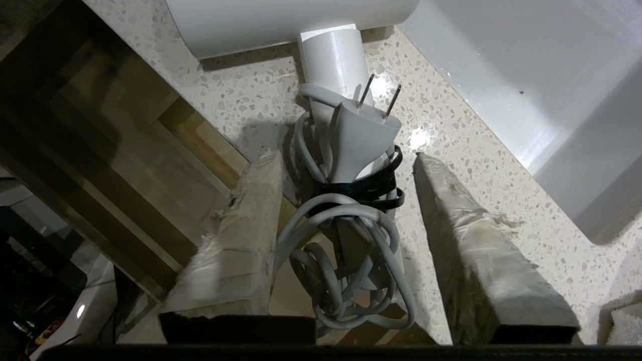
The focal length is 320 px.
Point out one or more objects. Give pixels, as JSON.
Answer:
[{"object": "black tie", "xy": [370, 193]}]

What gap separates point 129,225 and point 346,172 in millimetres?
626

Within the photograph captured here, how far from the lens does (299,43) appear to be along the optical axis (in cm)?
17.4

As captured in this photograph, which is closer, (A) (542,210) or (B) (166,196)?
(A) (542,210)

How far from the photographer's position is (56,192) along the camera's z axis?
558mm

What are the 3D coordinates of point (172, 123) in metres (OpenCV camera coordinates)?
(-0.341, -0.135, 0.733)

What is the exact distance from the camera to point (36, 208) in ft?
2.453

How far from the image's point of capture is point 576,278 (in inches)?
9.21

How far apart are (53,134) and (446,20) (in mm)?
758

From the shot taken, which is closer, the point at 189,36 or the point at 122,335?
the point at 189,36

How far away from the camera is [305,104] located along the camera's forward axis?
0.207m

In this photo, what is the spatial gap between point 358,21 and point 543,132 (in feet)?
0.953

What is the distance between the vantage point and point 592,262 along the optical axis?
0.234m

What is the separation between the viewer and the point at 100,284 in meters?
0.765

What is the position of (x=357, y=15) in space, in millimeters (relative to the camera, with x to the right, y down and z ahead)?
(18, -87, 168)

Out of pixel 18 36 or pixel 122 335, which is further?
pixel 122 335

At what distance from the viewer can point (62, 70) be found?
2.261ft

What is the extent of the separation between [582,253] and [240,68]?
0.271 m
